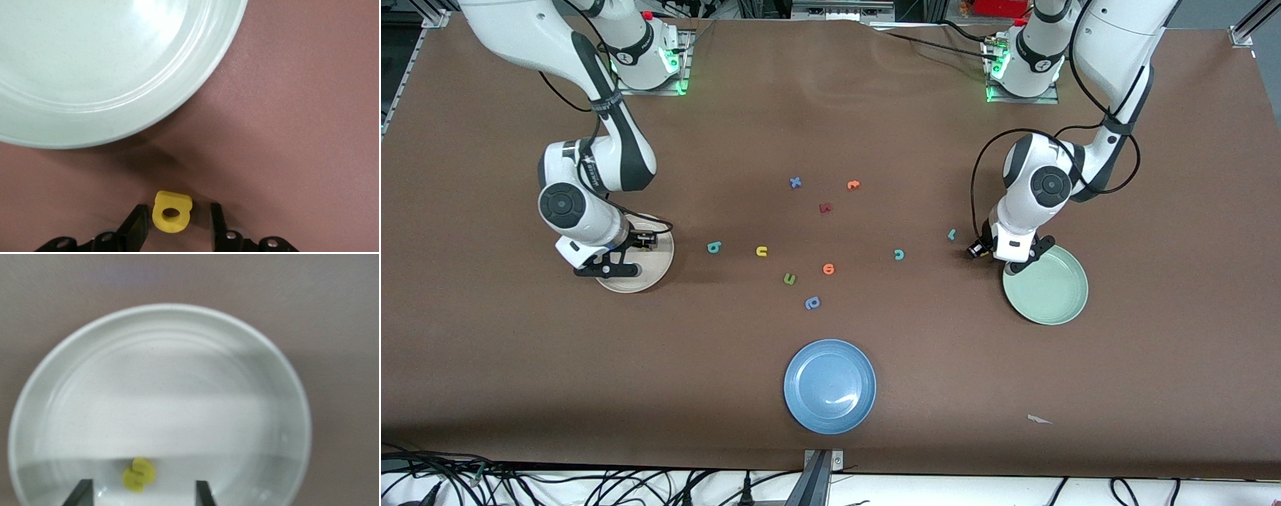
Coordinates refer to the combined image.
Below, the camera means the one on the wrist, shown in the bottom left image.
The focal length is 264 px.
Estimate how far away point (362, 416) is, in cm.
20.9
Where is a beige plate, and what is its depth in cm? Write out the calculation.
Position in the image: (270, 376)
Edges: (9, 431), (311, 431)
Apparent span = 311 - 9 = 302 px
True span ≈ 19.6 cm
Distance from the camera = focal length × true span / apparent span = 264 × 19.6 / 302 = 17.1 cm
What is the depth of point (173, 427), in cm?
19.0
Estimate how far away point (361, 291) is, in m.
0.183
